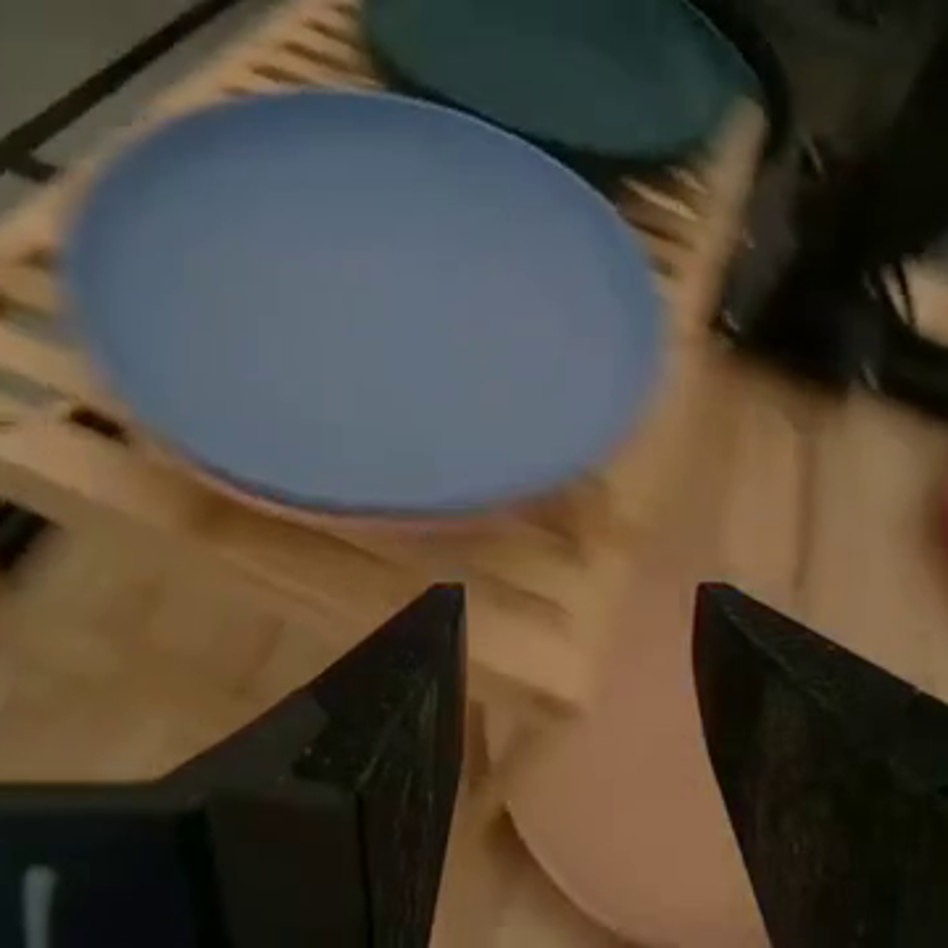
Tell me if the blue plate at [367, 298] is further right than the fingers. no
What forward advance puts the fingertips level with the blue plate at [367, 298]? 20 cm
